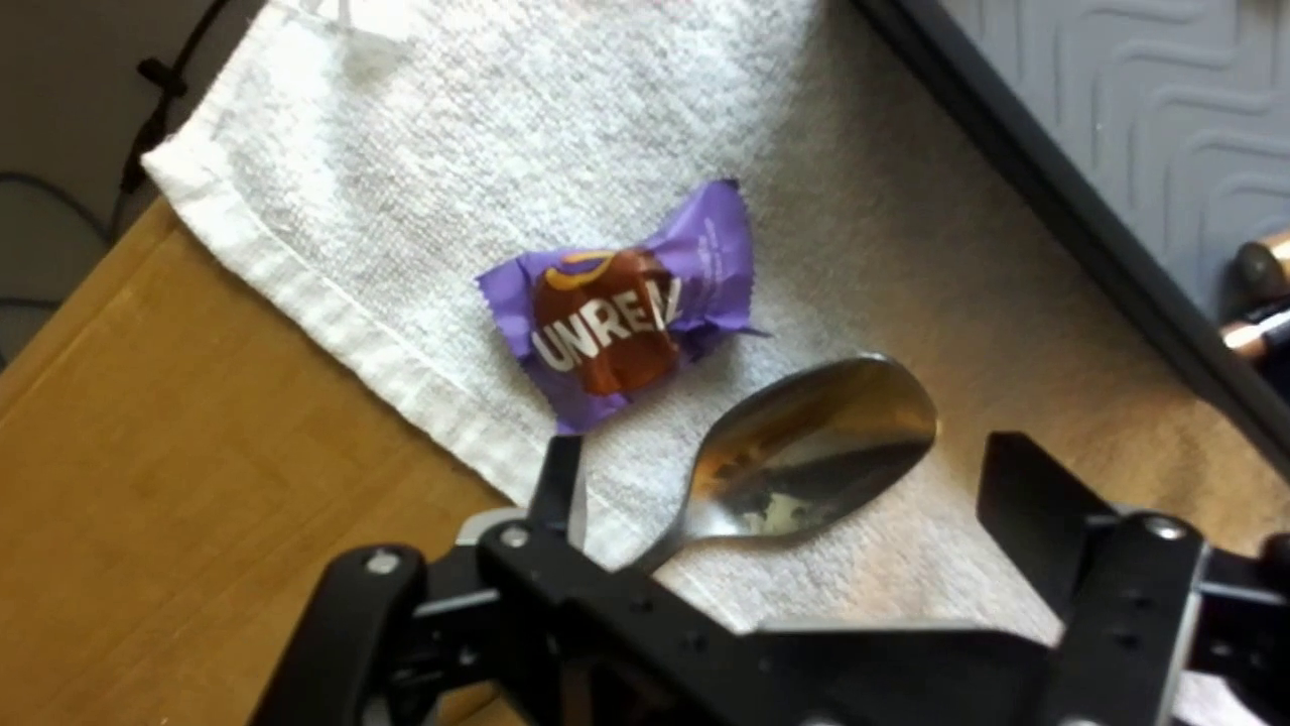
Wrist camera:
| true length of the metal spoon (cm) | 7.6 |
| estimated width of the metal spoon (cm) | 3.7 |
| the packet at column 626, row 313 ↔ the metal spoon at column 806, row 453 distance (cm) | 5.3 |
